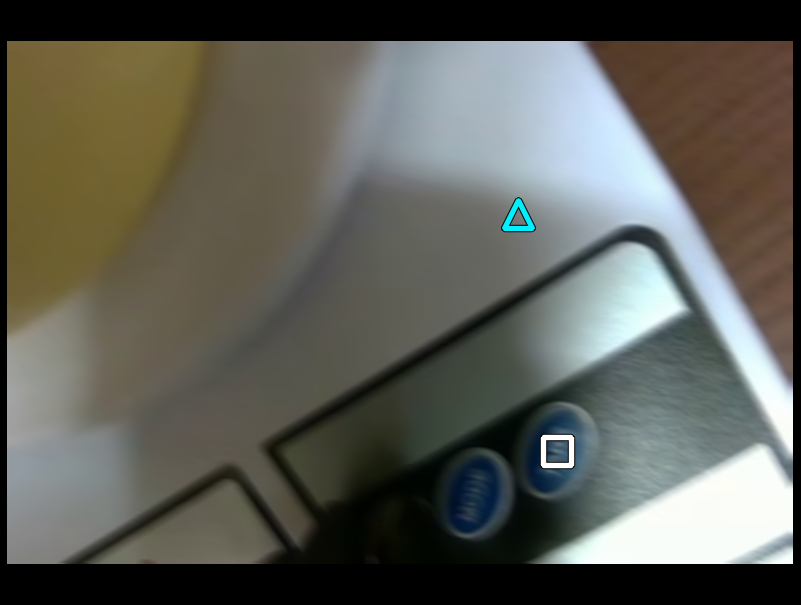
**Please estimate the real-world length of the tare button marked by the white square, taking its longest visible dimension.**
0.6 inches.

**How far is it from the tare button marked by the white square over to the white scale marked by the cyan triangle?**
1.4 inches.

